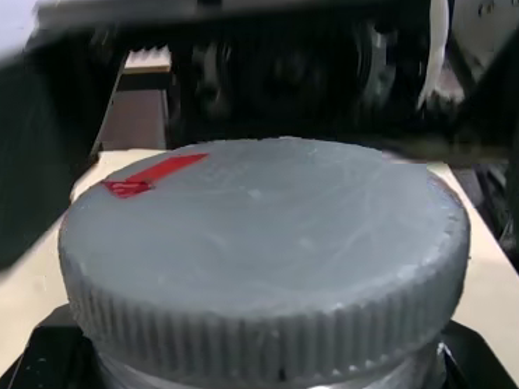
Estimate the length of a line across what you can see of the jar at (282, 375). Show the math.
Real span ~ 4.1 cm
Edge pixels: (102, 375), (441, 375)
Span in pixels = 441 - 102 = 339 px
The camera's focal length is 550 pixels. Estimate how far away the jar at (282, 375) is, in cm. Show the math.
Distance from the camera = focal length * real span / span in pixels = 550 * 4.1 / 339 = 6.7 cm
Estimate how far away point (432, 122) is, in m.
0.108
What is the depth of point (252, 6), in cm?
9.8
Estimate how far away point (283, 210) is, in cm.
6.6
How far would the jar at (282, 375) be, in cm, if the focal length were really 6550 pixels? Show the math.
Distance from the camera = focal length * real span / span in pixels = 6550 * 4.1 / 339 = 79.2 cm
